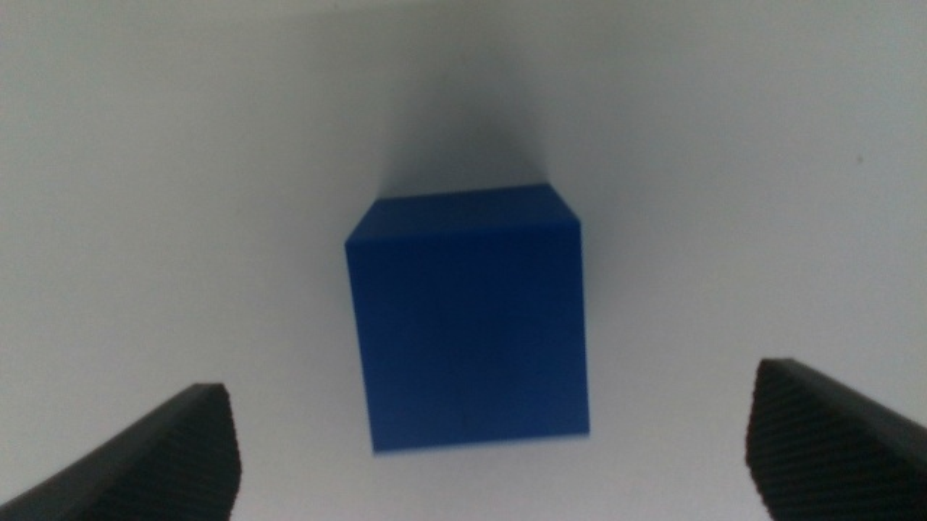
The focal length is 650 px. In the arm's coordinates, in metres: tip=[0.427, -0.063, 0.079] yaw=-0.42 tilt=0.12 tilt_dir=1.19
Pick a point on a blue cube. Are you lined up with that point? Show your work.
Blue cube: pixel (470, 326)
Going straight down, the gripper lands at: (487, 366)
Offset right in the picture ≈ -0.004 m
Offset up in the picture ≈ 0.009 m
Picture right, in the arm's axes = (cos(yaw), sin(yaw)) = (cos(-0.42), sin(-0.42)) = (0.913, -0.408)
Picture up, in the arm's axes = (-sin(yaw), cos(yaw)) = (0.408, 0.913)
Move = offset right × picture right + offset up × picture up = -0.004 × (0.913, -0.408) + 0.009 × (0.408, 0.913) = (0.000, 0.010) m
New position = tip + move = (0.427, -0.063) + (0.000, 0.010) = (0.427, -0.053) m
Distance to move = √(0.000² + 0.010²) = 0.010 m
Lined up (within 0.02 m)? 0.010 < 0.02, so yes
